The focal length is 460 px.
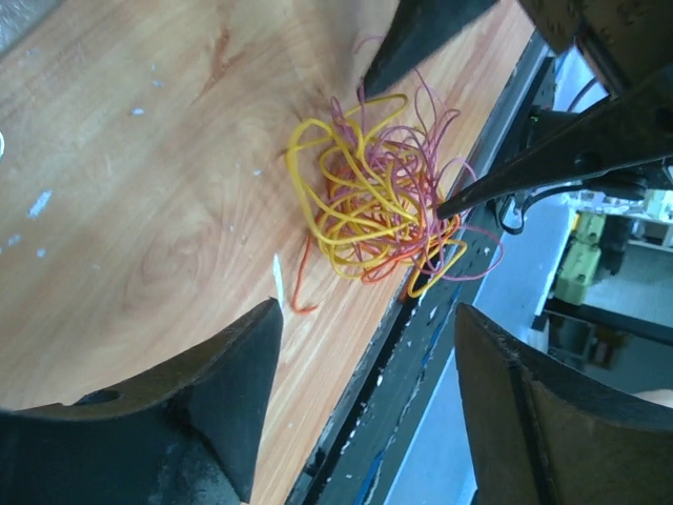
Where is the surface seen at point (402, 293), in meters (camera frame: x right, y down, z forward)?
(0.050, 0.031, 0.342)

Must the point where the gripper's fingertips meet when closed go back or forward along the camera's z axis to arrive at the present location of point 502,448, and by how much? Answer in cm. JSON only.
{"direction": "back", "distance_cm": 5.8}

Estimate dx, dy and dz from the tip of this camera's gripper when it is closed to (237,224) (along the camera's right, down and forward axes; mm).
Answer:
(-49, -30, 36)

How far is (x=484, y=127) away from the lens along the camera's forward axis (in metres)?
0.388

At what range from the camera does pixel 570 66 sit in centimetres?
55.4

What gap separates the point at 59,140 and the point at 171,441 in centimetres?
9.6

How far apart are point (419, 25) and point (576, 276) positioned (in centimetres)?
425.6

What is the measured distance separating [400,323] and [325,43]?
0.216 meters

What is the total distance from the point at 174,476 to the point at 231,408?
2.7 cm

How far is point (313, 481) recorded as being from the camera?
30.2 centimetres

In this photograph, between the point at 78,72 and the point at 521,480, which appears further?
the point at 78,72

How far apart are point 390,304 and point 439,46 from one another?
175mm

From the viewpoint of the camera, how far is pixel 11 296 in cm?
12.6

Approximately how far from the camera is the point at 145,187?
14.9cm

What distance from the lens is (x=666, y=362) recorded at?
3366 millimetres

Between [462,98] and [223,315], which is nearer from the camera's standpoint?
[223,315]

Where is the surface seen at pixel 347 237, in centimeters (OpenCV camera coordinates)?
(0.6, -0.8, 22.7)

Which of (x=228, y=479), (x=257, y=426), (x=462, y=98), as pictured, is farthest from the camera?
(x=462, y=98)

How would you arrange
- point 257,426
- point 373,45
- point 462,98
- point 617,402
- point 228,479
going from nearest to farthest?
point 617,402
point 228,479
point 257,426
point 373,45
point 462,98

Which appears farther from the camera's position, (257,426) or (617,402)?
(257,426)

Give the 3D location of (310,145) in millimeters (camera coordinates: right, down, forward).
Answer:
(-11, -48, 207)

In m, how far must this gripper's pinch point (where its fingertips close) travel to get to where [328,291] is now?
0.101

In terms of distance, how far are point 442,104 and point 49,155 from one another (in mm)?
249

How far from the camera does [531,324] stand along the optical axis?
2.704 feet

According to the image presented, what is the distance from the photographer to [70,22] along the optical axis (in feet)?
0.398

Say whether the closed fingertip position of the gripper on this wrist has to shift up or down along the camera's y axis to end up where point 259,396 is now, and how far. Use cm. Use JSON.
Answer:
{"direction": "down", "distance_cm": 1.8}

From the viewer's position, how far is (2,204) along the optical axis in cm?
11.9
